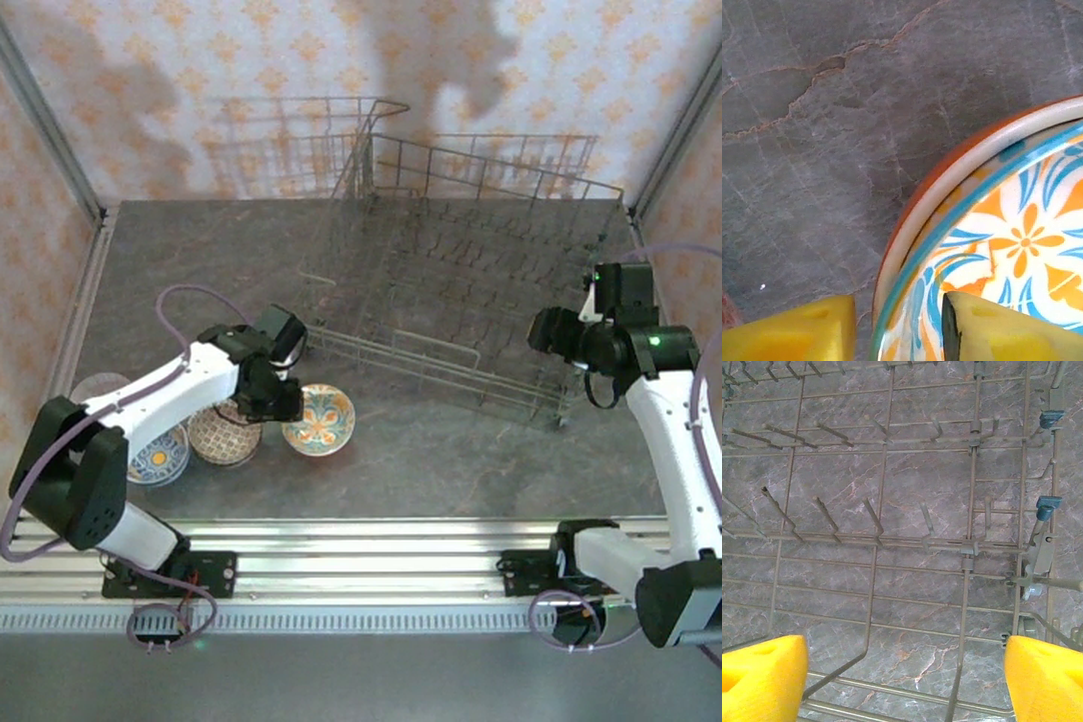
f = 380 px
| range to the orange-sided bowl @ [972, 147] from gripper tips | 45mm |
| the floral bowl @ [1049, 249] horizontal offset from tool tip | 53mm to the right |
